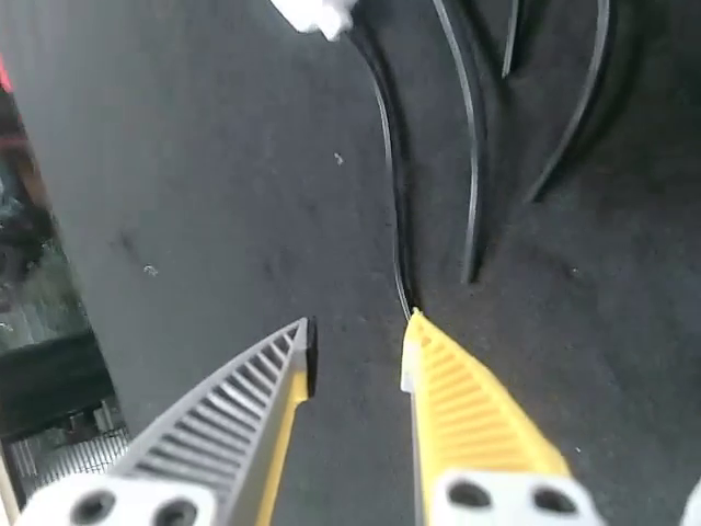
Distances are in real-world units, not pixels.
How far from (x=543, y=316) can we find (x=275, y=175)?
0.151 meters

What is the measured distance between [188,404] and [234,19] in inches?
8.70

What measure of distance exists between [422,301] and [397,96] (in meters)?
0.086

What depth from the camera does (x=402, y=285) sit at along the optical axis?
0.717 ft

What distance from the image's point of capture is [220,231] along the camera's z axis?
1.016 ft

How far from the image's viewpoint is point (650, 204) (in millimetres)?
146

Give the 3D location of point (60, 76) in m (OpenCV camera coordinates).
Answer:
(-0.249, -0.162, 0.428)

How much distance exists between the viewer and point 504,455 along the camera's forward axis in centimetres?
8.7

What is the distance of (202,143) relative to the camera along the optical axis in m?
0.301

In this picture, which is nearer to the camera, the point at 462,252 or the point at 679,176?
the point at 679,176

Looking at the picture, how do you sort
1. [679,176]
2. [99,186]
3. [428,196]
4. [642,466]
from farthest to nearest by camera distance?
[99,186] > [428,196] > [642,466] > [679,176]

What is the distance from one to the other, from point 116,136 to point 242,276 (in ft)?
0.559

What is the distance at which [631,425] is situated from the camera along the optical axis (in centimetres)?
16.5

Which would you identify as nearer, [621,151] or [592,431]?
[621,151]

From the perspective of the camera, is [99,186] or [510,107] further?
[99,186]

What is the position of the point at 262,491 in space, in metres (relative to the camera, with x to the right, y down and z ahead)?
(-0.016, 0.041, 0.089)

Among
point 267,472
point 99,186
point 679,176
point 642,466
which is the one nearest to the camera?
point 267,472

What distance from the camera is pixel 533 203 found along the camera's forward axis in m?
0.170

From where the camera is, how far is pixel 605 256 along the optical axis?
0.158 metres

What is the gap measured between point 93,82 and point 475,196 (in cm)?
33.7

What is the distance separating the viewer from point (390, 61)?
197 mm

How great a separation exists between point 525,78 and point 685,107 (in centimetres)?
4.7

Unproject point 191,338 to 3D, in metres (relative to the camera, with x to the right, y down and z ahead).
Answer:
(-0.119, 0.056, 0.374)
